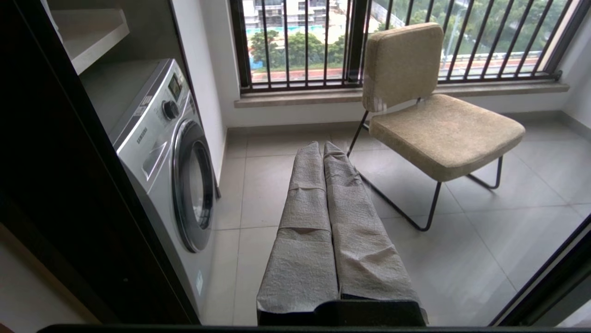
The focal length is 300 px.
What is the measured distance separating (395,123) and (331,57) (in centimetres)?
71.8

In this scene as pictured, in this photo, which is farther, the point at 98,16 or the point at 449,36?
the point at 449,36

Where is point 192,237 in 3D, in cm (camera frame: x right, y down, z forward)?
(-32.0, 19.1, 95.4)

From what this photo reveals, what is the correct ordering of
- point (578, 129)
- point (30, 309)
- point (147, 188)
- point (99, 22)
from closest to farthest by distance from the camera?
point (30, 309) < point (147, 188) < point (99, 22) < point (578, 129)

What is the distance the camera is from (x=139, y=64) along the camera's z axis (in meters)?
1.063

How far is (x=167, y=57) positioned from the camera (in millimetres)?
1154

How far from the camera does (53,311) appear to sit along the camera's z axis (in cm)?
46.1

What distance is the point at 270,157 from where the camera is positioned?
6.359 feet

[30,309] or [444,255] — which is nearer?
[30,309]

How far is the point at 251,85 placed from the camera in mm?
2020

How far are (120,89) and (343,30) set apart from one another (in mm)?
1428

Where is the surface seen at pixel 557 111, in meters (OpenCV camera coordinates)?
(1.922, -0.474, 2.196)

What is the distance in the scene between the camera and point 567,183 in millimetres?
1706

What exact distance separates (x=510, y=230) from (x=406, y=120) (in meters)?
0.734

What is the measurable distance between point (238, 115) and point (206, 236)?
1.115 m

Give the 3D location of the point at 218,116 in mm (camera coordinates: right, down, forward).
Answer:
(-468, -365, 1861)

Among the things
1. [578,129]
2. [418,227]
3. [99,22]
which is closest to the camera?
[99,22]

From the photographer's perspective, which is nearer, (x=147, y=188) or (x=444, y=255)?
(x=147, y=188)

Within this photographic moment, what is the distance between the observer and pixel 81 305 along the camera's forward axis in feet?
1.702

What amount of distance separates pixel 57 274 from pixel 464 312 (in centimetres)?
131.0

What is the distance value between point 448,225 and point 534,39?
58.62 inches

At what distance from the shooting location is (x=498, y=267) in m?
1.328

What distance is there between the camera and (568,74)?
2099 mm
